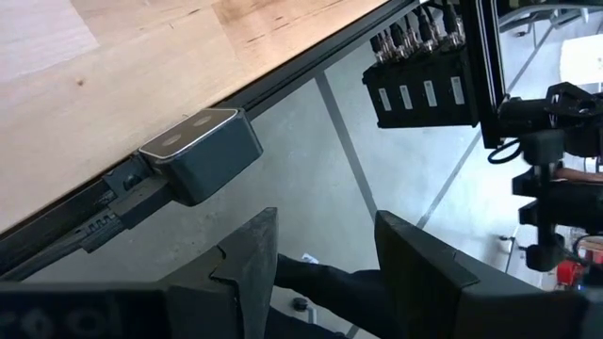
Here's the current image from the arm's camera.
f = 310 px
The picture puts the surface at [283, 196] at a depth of 131cm.
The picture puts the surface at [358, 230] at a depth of 167cm.
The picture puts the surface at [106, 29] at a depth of 15cm.
